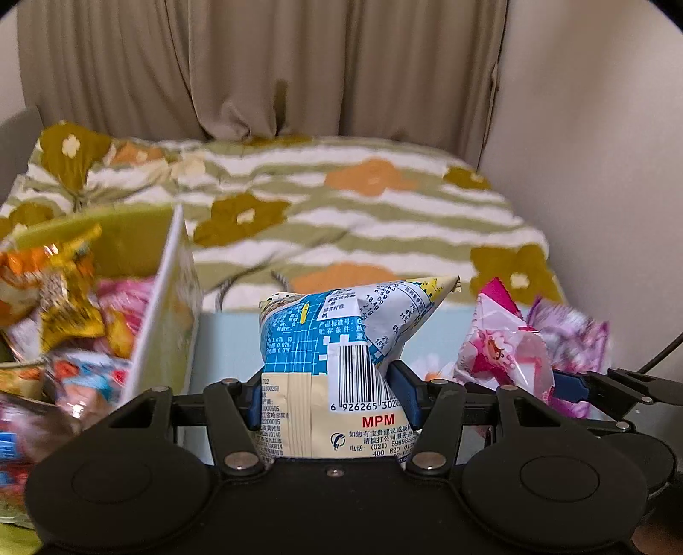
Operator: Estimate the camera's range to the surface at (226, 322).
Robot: 32.7 cm.
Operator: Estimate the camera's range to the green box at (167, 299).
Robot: 19.8 cm.
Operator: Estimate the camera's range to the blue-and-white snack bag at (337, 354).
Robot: 11.6 cm.
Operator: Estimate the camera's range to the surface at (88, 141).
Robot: 73.2 cm.
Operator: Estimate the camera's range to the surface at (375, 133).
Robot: 119.3 cm.
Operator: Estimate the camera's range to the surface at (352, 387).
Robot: 11.0 cm.
